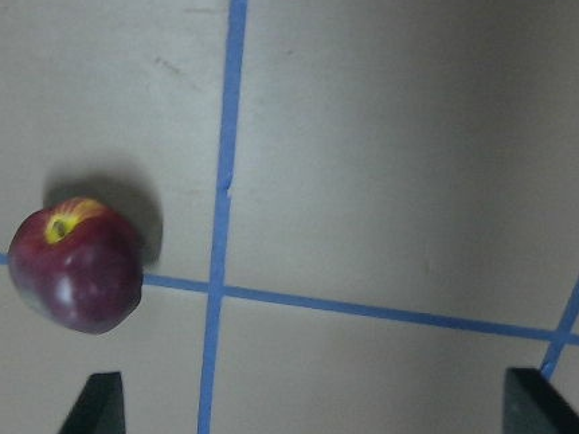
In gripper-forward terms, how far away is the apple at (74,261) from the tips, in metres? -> 0.19 metres along the approach axis.
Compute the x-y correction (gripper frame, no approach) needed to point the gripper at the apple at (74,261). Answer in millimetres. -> Shift 121 millimetres to the left and 23 millimetres down.
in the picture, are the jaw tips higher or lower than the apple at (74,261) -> In the picture, the jaw tips appear lower than the apple at (74,261).
